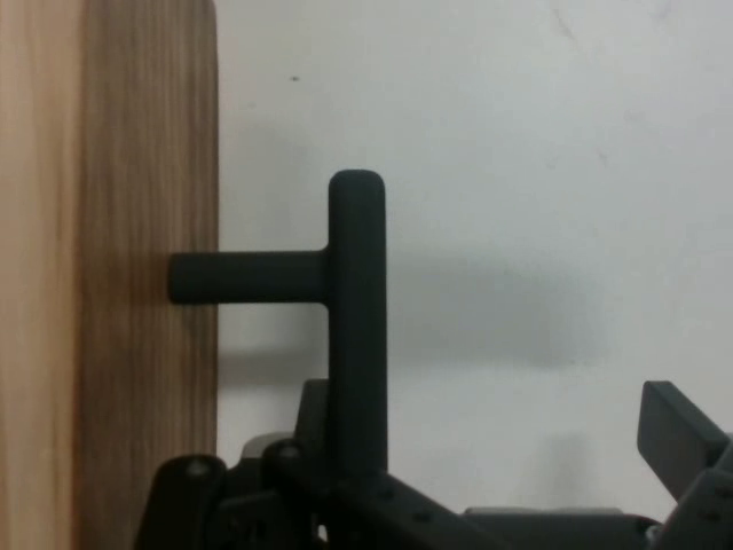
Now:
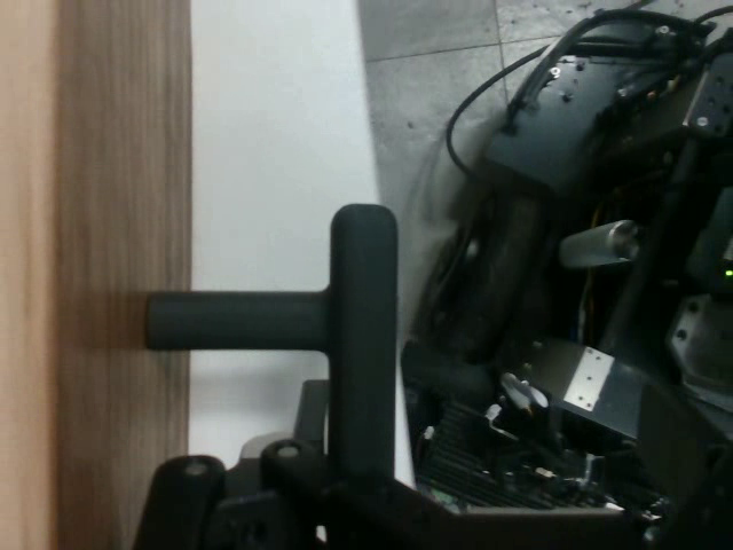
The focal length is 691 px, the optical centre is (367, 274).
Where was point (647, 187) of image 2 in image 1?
out of view
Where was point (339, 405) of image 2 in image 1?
moved
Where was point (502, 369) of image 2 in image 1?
out of view
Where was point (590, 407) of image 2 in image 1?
out of view
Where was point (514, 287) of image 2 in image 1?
out of view
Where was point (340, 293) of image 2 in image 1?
moved
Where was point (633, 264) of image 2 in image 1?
out of view
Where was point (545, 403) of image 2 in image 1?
out of view
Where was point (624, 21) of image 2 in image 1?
out of view
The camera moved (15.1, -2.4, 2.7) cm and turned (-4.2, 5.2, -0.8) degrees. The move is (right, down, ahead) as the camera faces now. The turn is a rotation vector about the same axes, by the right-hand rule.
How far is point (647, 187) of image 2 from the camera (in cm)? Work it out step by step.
Same point in image 1: out of view, so can't triangulate
Estimated depth ≈ 61.2 cm
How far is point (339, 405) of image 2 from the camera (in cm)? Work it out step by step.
Same point in image 1: it moved, so can't triangulate
Estimated depth ≈ 12.7 cm
